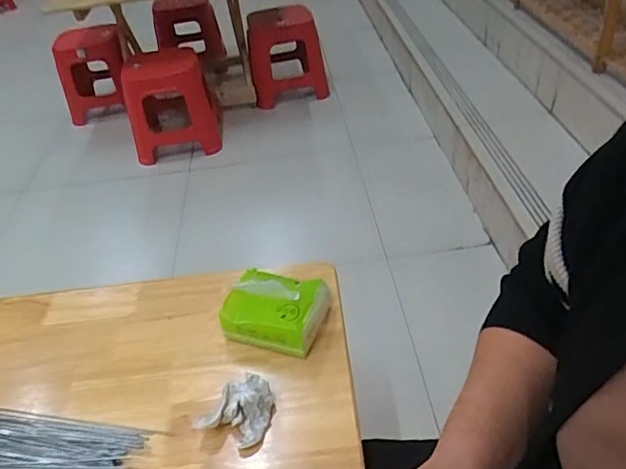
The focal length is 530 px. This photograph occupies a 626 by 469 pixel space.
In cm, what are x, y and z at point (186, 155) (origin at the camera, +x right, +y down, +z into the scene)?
(-47.6, -29.9, 198.9)

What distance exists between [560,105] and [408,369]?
83.7 cm

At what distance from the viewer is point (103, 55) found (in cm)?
224.7

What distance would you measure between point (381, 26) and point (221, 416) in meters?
1.745

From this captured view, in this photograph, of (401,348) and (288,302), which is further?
(401,348)

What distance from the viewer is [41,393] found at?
556 millimetres

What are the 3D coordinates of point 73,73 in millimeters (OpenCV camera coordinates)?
(-1063, -714, 2348)

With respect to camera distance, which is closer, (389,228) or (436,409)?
(436,409)

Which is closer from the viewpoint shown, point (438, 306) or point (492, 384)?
point (492, 384)

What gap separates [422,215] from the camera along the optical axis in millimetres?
1861

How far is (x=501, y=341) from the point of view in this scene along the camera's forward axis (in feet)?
1.485

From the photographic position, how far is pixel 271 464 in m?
0.475

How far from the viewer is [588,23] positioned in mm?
1539

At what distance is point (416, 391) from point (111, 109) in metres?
1.763

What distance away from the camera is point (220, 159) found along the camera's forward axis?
6.108 ft

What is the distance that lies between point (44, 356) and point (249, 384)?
254 mm

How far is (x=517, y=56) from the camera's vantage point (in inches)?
66.48

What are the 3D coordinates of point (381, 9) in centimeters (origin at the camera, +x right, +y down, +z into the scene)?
(24.9, -81.8, 192.2)

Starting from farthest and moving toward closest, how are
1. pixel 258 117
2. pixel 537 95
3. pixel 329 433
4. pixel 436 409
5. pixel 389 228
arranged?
pixel 258 117, pixel 389 228, pixel 537 95, pixel 436 409, pixel 329 433

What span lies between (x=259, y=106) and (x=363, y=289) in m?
0.998

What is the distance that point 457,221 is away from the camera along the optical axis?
6.278 ft

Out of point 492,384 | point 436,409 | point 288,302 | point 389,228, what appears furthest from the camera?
point 389,228

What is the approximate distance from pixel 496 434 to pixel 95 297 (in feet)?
1.641
